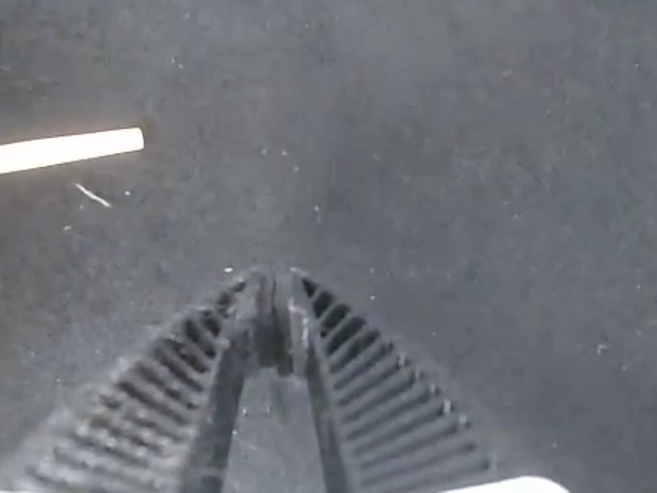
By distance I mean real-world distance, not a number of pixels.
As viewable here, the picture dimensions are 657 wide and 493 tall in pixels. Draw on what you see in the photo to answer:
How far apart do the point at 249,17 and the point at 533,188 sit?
2.78 inches

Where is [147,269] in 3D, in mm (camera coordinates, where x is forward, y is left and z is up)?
(149, 39, -5)

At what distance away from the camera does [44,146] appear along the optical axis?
0.478 ft

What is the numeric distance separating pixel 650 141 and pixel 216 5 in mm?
97

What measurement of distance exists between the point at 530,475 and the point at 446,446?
0.010 m

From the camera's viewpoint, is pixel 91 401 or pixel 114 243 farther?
pixel 114 243

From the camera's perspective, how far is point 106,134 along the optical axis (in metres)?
0.146

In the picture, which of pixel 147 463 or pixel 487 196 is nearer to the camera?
pixel 147 463

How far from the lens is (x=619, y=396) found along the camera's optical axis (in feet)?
0.498

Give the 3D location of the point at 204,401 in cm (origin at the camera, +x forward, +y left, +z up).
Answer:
(9.6, 1.7, -2.1)

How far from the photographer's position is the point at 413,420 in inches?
3.67

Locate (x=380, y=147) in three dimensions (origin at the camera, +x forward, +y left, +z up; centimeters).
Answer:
(14.6, -1.1, 2.1)

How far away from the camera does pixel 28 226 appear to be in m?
0.147

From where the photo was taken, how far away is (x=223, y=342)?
0.108m

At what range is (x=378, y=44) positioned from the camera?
0.144 metres

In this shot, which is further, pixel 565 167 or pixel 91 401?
pixel 565 167

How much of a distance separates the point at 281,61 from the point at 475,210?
0.052m

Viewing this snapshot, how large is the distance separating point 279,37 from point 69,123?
0.160 feet

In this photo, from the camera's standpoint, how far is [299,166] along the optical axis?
147 mm

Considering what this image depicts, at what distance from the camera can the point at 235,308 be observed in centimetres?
11.8

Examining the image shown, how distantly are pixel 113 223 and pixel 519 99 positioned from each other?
0.298ft
